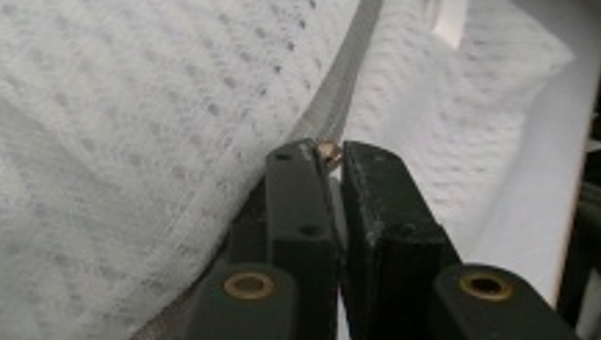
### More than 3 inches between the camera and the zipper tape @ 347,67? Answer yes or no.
Yes.

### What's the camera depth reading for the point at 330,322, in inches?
3.3

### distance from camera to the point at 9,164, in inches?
4.1

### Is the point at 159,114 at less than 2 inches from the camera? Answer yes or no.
No.

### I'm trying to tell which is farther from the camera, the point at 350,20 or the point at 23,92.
point at 350,20

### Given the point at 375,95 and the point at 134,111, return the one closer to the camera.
point at 134,111

